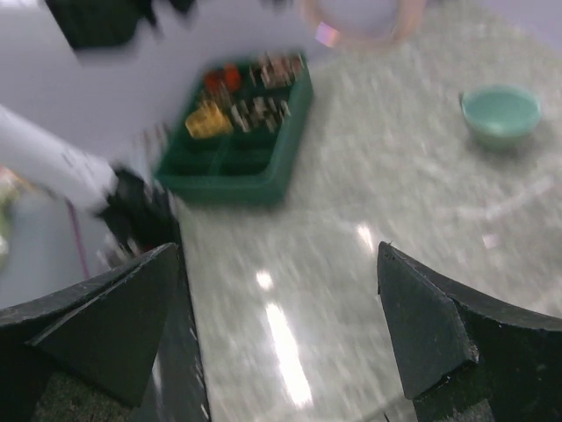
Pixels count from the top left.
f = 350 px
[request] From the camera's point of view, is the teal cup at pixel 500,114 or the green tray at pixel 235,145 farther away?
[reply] The green tray.
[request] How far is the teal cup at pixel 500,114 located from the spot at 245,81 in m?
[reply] 0.46 m.
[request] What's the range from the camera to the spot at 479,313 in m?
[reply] 0.07 m.
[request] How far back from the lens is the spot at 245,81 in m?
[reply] 0.69 m.
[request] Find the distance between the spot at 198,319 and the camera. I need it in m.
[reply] 0.51 m.
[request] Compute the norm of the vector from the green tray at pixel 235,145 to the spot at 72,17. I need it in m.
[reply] 0.35 m.
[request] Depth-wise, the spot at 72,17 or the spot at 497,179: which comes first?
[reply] The spot at 72,17.
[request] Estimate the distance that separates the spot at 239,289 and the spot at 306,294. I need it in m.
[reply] 0.10 m.
